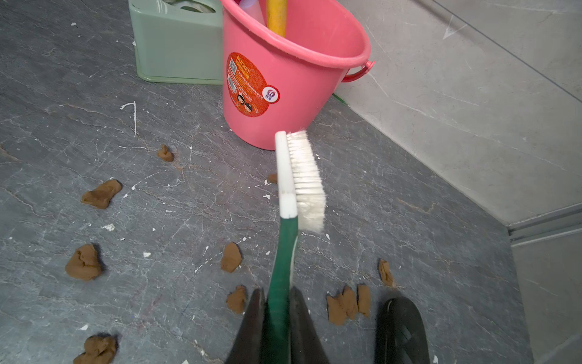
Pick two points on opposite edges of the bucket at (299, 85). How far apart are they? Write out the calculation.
Physical size ~ 20.5 cm
Edges: (223, 75), (367, 72)
Size in the image = sqrt((367 - 223)**2 + (75 - 72)**2) = 144 px
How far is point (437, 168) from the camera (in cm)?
53.7
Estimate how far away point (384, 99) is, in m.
0.512
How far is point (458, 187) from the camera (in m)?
0.540
